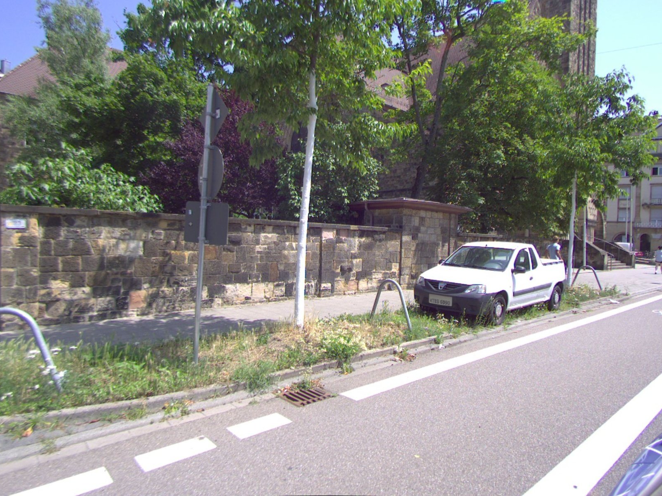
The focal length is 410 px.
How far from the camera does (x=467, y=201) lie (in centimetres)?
1546

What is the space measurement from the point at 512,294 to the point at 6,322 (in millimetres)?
8638

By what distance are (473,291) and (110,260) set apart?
6.47m

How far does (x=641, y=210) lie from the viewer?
66060 mm

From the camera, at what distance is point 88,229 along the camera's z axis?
684 centimetres

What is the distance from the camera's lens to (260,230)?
903 centimetres

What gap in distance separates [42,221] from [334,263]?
616 cm

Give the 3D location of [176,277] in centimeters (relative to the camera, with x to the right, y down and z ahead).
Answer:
(-294, 55, 780)

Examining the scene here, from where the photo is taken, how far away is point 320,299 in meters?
9.62

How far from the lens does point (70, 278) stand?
22.0ft

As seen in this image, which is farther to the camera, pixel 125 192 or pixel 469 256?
pixel 125 192

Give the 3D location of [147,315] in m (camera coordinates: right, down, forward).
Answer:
(-3.25, 1.16, 7.28)

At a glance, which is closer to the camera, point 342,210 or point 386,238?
point 386,238

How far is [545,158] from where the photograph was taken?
558 inches

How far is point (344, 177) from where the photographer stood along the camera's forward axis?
13280 mm

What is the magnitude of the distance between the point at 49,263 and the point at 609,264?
29.3 meters

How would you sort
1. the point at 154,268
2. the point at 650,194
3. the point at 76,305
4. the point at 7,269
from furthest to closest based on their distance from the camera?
1. the point at 650,194
2. the point at 154,268
3. the point at 76,305
4. the point at 7,269

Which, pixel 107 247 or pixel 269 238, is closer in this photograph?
pixel 107 247

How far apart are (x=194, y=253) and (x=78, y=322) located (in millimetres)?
2257

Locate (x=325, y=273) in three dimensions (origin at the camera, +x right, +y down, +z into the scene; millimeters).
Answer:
(-132, 617, 10225)

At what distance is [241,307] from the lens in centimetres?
827

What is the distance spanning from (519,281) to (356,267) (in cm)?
418

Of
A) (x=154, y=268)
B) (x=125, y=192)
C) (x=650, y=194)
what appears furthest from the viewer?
(x=650, y=194)
